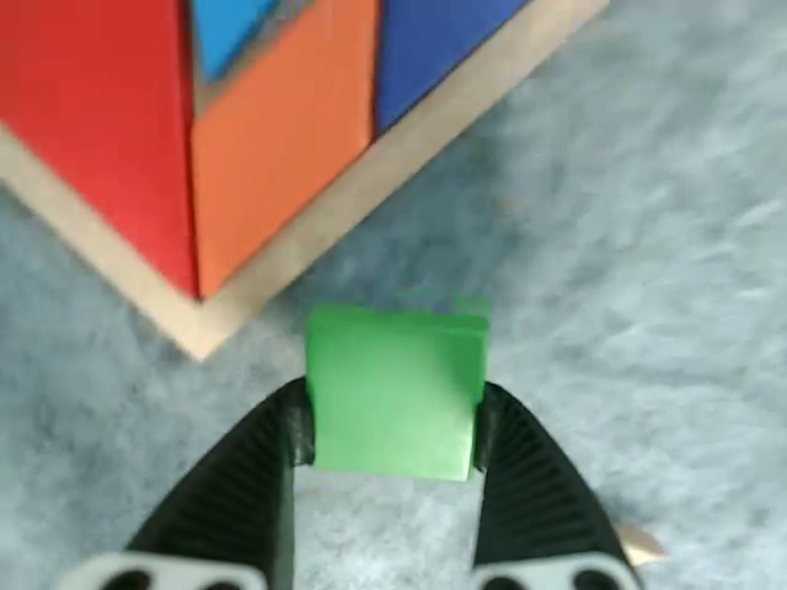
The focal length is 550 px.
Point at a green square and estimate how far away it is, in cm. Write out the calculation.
Pixel: (395, 380)
Endpoints: (309, 387), (480, 398)
Size in the image = √((480 − 309)² + (398 − 387)²) = 171 px
Actual size ≈ 3.5 cm
Distance from the camera = focal length × actual size ÷ size in the image = 550 × 3.5 ÷ 171 = 11.3 cm
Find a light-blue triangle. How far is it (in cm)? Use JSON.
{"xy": [228, 23], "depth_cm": 10.3}
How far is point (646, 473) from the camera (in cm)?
14.8
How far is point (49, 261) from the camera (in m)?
0.12
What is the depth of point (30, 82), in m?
0.10
